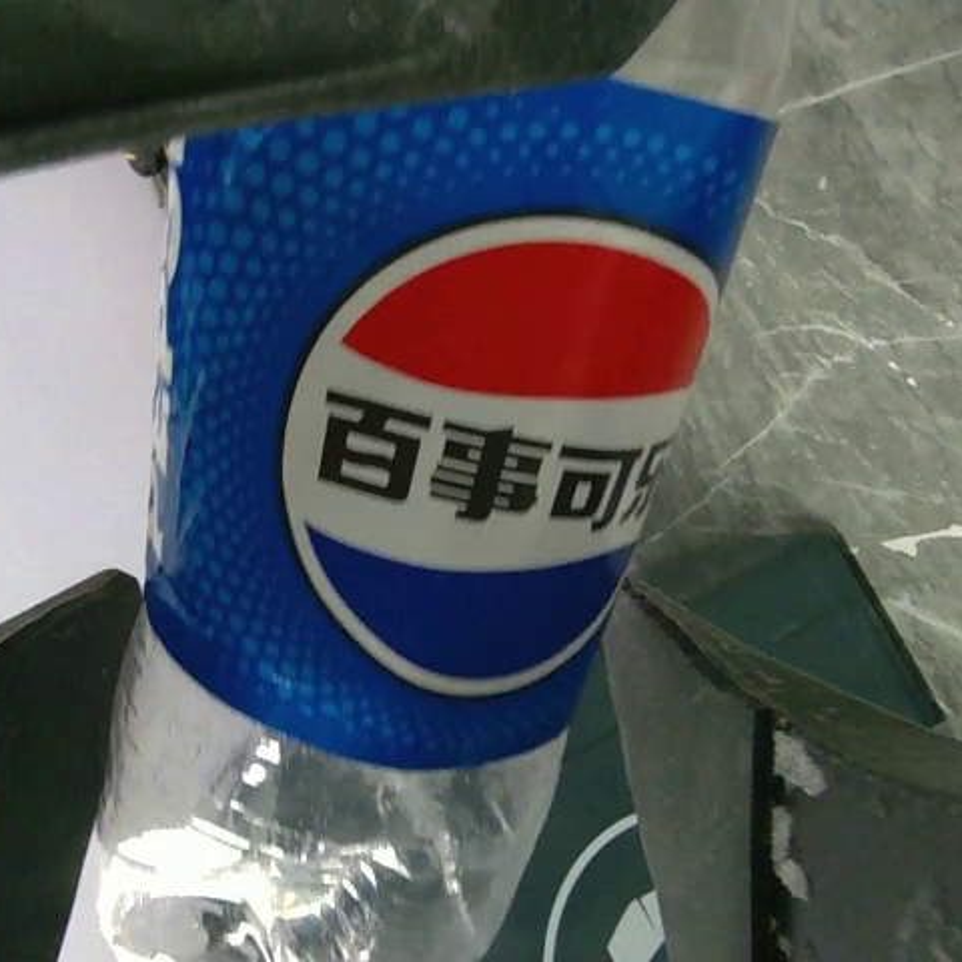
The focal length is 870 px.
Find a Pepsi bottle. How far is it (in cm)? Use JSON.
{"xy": [451, 261], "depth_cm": 8.0}
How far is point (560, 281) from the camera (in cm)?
8.0
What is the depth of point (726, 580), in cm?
44.5
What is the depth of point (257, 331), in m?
0.089
